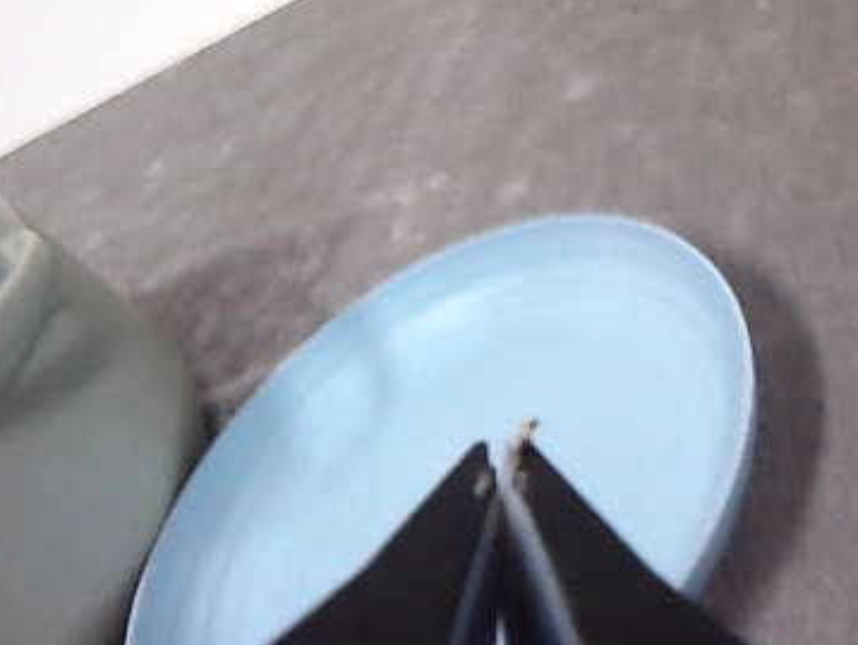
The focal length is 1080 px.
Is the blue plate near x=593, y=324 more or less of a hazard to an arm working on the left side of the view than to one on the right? less
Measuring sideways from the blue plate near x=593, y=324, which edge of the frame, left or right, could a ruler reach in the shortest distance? right
